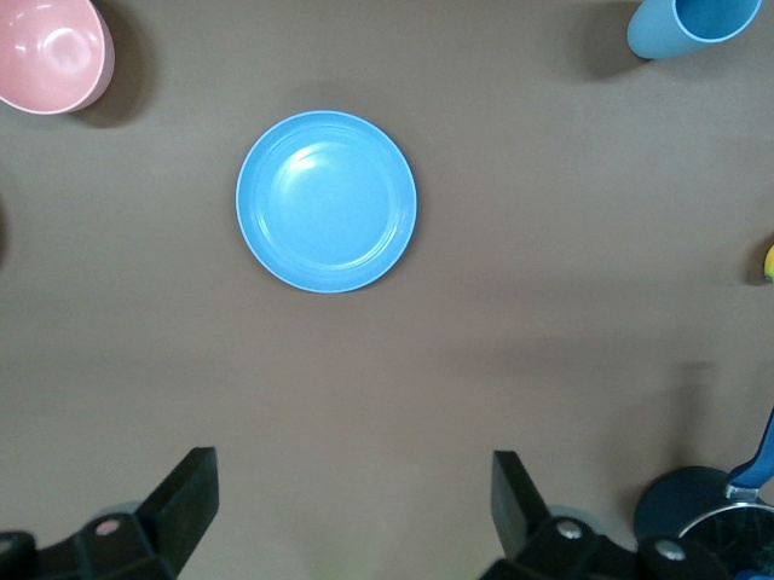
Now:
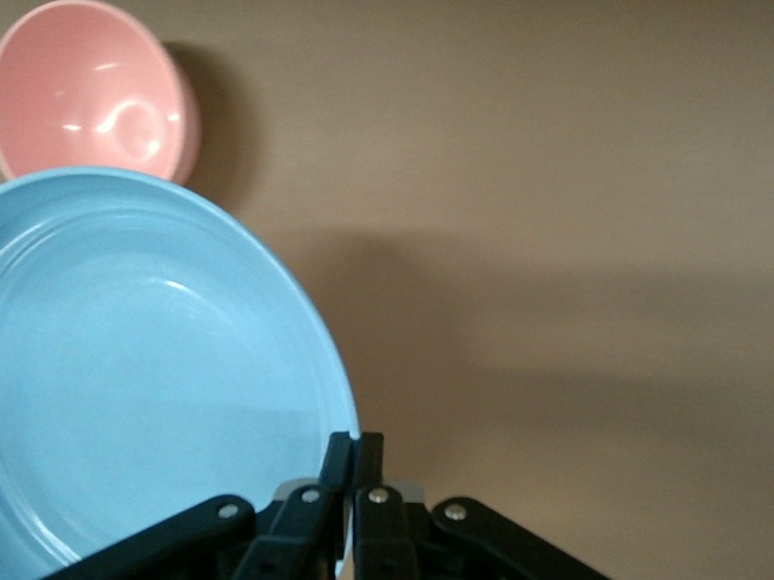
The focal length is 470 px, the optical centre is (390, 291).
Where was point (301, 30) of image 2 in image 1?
out of view
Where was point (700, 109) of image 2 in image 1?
[419, 38]
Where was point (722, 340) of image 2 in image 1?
[446, 174]
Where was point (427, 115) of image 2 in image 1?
[264, 42]
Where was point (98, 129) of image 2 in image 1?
[41, 50]
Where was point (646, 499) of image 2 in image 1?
[416, 277]
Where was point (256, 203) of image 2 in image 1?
[159, 102]
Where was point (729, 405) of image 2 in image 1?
[454, 213]
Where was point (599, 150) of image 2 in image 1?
[367, 62]
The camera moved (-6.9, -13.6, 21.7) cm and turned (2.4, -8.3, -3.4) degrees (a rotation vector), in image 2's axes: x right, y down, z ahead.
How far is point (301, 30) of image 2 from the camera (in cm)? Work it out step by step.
Match in image 1: out of view, so can't triangulate
Depth by eye ~ 31.1 cm
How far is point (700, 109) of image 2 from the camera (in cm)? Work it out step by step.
Match in image 1: (419, 38)
Lens distortion: small
Without the rotation = (419, 38) rotated by (-2.4, 8.3, 3.4) degrees = (502, 62)
Disparity in x = 502 - 700 = -198 px
Pixels from centre = 502 - 390 = 112 px
Depth = (focal length * move right - pixels from centre * move ahead) / disparity = (470 * (-6.9) - 112 * 21.7) / (-198) = (-3243 - 2430.4) / (-198) = -5673.4 / (-198) = 28.7 cm
